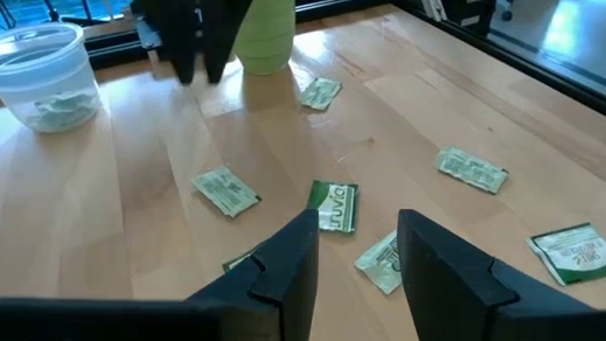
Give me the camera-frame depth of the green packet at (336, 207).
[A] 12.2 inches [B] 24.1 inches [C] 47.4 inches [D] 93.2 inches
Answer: [A]
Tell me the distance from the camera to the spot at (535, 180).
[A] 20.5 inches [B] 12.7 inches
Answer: [B]
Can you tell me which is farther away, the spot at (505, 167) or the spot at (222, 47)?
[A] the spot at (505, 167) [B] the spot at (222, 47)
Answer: [A]
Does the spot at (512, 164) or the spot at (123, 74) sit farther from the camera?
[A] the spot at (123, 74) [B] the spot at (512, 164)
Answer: [A]
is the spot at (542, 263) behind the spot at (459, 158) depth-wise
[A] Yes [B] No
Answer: [B]
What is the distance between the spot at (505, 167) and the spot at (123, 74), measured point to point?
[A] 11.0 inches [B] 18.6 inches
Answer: [B]
